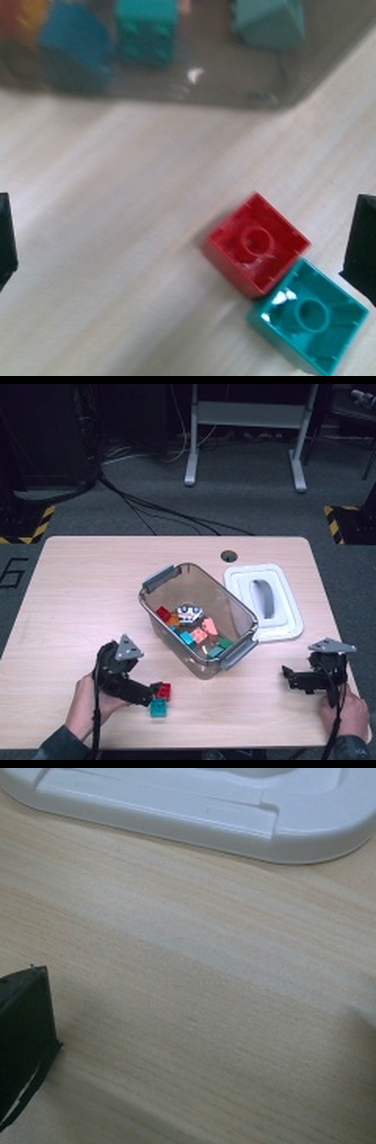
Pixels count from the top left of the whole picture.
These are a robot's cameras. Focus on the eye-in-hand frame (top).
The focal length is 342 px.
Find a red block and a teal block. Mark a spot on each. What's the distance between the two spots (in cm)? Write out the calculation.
Red block: at (257, 241), depth ≈ 14.7 cm
Teal block: at (309, 312), depth ≈ 13.6 cm
Offset across the image ≈ 3.2 cm
Depth offset = 14.7 - 13.6 = 1.1 cm
Straight-line distance = sqrt(offset across the image^2 + depth offset^2) = sqrt(3.2^2 + 1.1^2) = 3.4 cm
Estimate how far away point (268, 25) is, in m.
0.134
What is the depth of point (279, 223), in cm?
14.6
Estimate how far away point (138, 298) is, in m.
0.153
